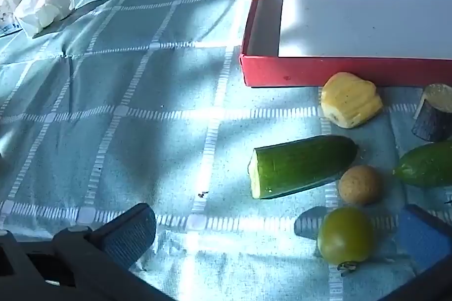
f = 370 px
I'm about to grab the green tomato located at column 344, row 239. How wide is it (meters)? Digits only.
0.033

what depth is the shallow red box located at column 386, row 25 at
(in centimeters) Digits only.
38.0

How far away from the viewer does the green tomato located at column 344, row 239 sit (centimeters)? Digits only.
19.7

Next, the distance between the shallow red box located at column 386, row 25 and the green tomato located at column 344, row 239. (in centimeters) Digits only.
26.1

